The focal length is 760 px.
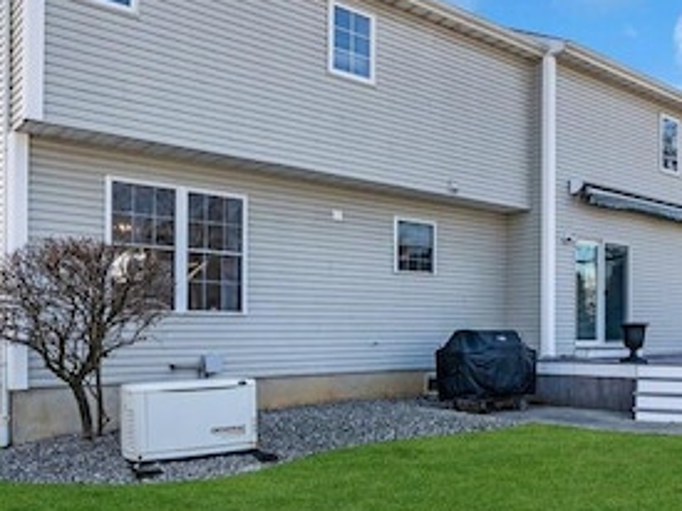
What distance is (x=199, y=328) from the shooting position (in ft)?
32.0

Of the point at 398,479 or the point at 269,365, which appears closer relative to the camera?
the point at 398,479

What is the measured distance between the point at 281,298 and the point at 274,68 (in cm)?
296

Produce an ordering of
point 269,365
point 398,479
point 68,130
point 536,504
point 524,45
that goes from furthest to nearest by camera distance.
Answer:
point 524,45 > point 269,365 > point 68,130 > point 398,479 > point 536,504

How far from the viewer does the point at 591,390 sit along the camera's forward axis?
34.3ft

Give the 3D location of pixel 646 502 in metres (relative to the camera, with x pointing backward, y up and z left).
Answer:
(-4.89, -1.70, -2.11)

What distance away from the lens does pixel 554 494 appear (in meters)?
5.22

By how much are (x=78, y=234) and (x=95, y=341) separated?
193 centimetres

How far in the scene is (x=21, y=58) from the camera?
8515mm

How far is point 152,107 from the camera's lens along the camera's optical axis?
9057 millimetres

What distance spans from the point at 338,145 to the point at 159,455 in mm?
5185

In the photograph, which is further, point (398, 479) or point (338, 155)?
point (338, 155)

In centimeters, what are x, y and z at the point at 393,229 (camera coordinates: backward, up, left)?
(-1168, 37, -83)

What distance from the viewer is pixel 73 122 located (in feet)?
27.9

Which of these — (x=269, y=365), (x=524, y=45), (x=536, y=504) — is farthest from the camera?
(x=524, y=45)

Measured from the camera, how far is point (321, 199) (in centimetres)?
1100

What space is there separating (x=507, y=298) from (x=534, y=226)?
1.30 metres

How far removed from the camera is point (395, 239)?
11.7 metres

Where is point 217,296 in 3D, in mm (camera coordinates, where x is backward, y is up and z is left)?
(-9996, -557, 1545)

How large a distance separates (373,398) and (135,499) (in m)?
5.97

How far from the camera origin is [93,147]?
30.4ft

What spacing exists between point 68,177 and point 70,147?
1.10 ft

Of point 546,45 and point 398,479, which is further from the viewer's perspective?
point 546,45
